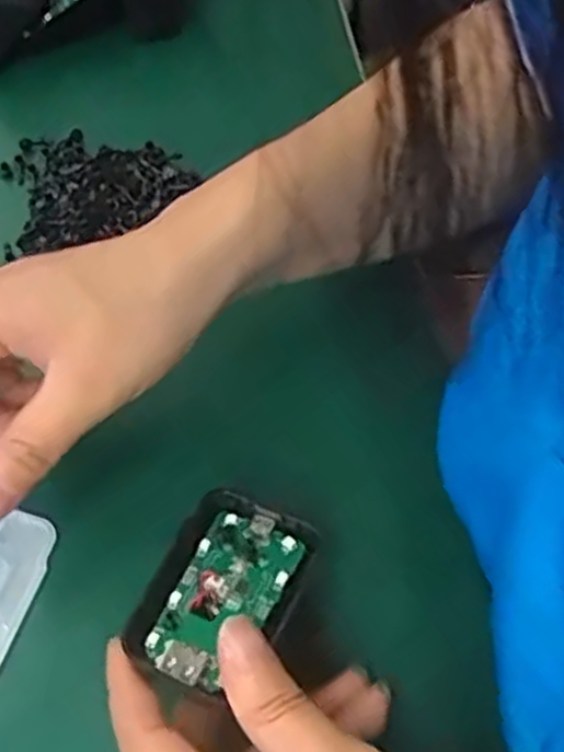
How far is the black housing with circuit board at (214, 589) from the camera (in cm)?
26.8
